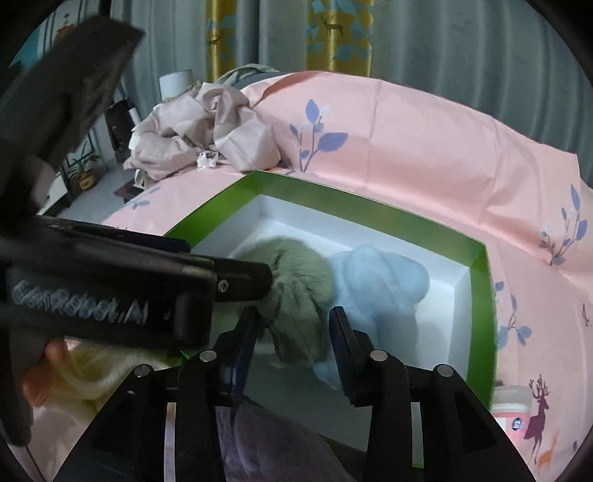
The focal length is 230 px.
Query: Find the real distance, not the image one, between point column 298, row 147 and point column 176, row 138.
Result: 24.3 cm.
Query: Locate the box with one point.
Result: column 482, row 297
